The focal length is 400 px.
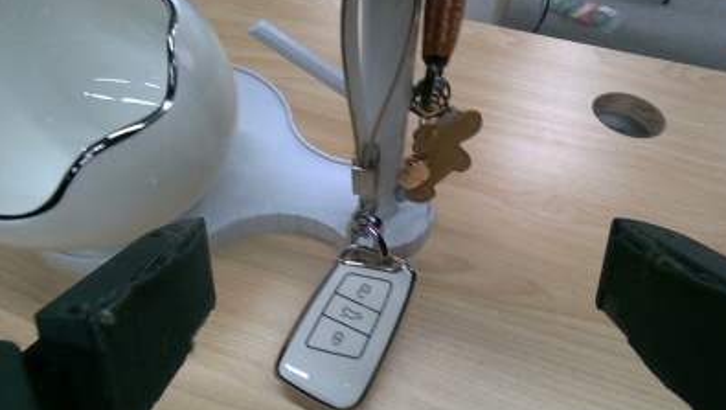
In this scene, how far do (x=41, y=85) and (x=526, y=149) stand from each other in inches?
10.97

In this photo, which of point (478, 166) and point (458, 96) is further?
point (458, 96)

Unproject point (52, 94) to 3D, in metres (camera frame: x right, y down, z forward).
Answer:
(-0.163, -0.058, 0.212)

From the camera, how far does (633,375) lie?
17.3 centimetres

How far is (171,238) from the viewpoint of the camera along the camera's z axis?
79mm

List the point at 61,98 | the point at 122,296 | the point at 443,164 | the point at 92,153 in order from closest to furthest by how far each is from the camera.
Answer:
1. the point at 122,296
2. the point at 92,153
3. the point at 443,164
4. the point at 61,98

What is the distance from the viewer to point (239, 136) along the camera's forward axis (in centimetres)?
24.8

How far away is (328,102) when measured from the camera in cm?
28.9

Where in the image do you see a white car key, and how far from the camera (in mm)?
[350,330], 162 mm

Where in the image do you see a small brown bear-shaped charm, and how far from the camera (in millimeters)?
[440, 153], 183 millimeters

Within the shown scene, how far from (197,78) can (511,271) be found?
17.2 centimetres

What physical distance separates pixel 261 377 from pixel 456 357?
87mm

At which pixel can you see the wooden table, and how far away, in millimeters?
(533, 265), 207 millimeters

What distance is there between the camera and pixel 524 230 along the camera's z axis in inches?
8.69

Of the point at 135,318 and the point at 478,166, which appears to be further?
the point at 478,166

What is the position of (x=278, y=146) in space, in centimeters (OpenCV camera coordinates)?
(-5.1, -3.6, 24.3)

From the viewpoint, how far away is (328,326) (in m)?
0.16

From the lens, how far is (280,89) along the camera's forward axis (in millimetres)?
298

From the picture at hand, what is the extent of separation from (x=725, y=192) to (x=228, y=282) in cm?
29.5

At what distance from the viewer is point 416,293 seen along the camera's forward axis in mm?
198
